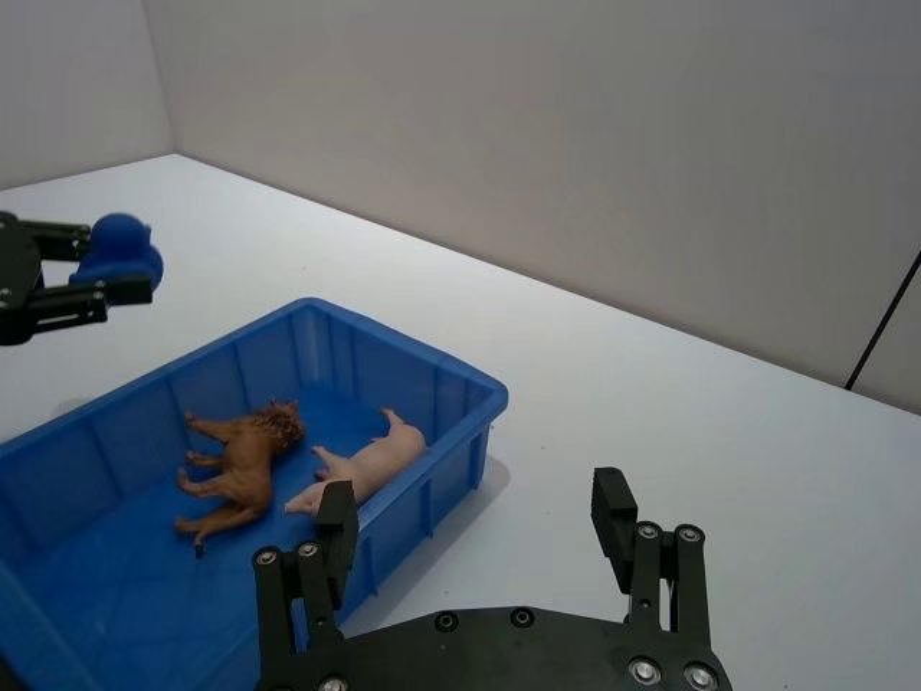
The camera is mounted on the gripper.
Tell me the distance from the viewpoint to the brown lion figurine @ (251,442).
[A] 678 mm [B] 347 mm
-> B
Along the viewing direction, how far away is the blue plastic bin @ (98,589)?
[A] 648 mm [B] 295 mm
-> B
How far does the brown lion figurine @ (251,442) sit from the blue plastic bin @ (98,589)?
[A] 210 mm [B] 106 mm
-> B
